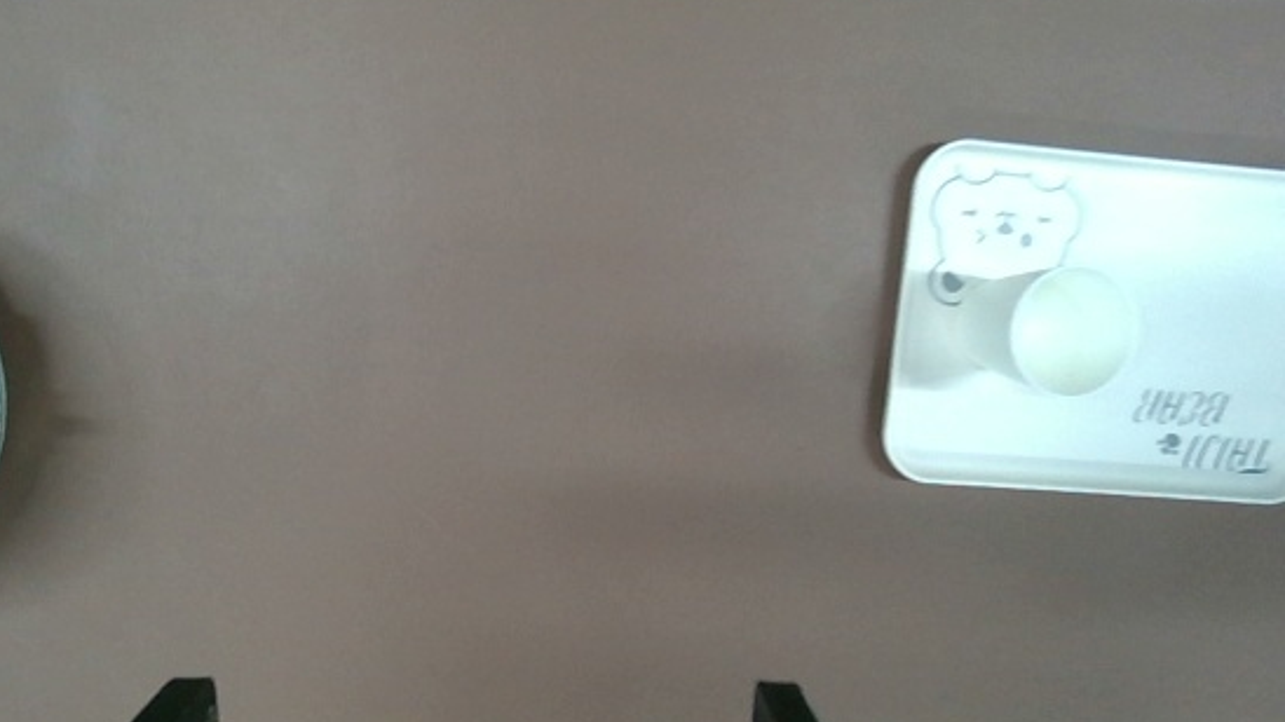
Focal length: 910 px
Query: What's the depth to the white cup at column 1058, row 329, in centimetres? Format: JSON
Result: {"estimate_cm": 53.3}
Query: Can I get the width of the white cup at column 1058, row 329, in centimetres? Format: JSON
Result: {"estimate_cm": 7.1}
